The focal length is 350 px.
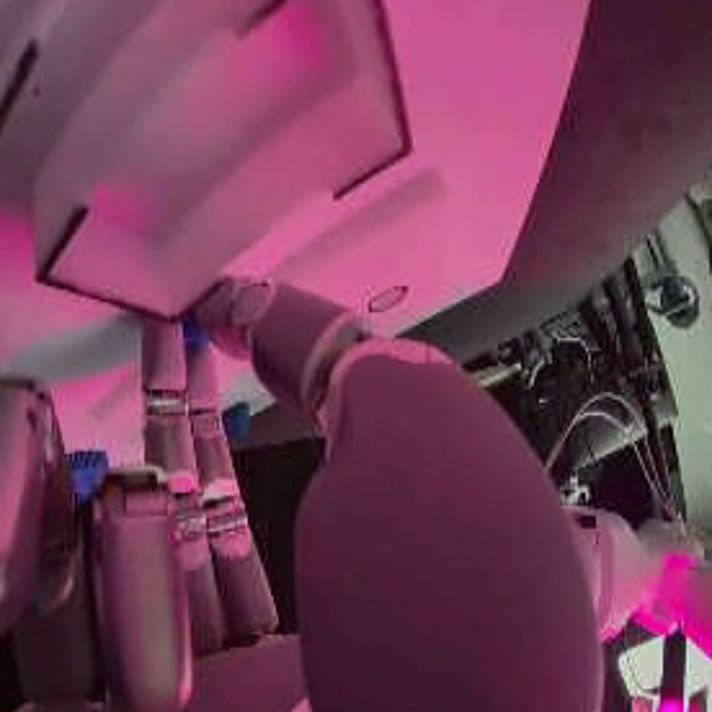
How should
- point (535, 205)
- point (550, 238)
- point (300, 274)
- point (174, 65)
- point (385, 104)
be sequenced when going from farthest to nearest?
1. point (550, 238)
2. point (535, 205)
3. point (300, 274)
4. point (385, 104)
5. point (174, 65)

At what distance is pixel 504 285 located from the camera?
0.943 ft

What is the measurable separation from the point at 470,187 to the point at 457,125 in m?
0.04

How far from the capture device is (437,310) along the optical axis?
0.26 m

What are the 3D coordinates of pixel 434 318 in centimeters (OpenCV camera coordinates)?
(6.3, -2.5, 27.9)

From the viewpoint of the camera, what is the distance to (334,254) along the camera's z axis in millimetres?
124

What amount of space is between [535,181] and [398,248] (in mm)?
74

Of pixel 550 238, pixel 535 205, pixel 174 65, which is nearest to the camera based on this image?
pixel 174 65

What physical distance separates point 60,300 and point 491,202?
0.542 feet

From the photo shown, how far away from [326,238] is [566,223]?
187mm

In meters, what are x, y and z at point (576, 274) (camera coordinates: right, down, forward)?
(0.256, -0.083, 0.369)

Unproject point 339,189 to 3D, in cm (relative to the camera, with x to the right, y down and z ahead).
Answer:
(-0.3, -2.9, 7.4)

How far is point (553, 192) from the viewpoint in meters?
0.17

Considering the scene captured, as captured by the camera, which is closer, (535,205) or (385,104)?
(385,104)

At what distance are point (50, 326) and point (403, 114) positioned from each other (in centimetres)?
10.6

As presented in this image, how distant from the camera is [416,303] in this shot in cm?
21.6

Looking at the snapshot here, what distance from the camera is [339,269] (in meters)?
0.13

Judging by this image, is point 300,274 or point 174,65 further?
point 300,274

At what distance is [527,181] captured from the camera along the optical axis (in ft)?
0.48

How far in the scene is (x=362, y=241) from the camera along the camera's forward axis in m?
0.12

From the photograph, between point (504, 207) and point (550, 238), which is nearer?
point (504, 207)

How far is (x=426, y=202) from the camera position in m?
0.12
